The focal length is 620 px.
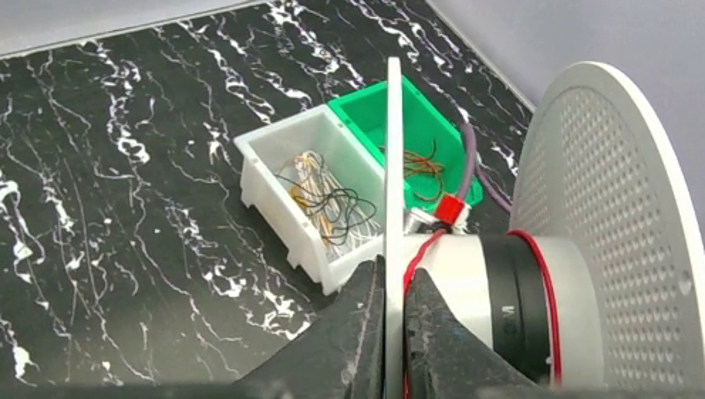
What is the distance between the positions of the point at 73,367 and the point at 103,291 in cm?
7.5

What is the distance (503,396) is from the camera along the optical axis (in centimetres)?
3.3

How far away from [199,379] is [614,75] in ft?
1.641

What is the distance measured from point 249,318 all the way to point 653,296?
51.9 cm

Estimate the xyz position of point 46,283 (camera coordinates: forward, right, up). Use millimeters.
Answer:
(593, -283, -78)

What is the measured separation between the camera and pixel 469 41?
97.1 cm

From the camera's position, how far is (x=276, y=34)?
2.868 feet

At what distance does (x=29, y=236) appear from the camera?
616 mm

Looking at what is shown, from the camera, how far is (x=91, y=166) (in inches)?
26.71

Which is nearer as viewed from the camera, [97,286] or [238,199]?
[97,286]

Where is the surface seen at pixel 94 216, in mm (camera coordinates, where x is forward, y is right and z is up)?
(644, -259, -17)

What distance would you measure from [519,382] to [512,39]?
3.106 ft

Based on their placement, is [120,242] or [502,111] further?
[502,111]

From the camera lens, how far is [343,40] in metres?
0.901

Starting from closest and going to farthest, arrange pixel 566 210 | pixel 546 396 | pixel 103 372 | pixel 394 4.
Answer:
pixel 546 396
pixel 566 210
pixel 103 372
pixel 394 4

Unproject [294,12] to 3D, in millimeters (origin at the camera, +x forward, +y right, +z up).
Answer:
(912, -82, 275)

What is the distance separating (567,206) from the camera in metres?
0.199

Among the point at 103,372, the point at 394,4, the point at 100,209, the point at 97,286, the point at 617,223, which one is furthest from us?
the point at 394,4

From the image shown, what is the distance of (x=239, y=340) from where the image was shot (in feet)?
1.977

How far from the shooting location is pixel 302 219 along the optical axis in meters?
0.609

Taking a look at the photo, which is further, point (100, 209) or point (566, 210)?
point (100, 209)

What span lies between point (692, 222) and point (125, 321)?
1.816ft

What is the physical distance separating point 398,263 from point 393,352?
0.020 meters
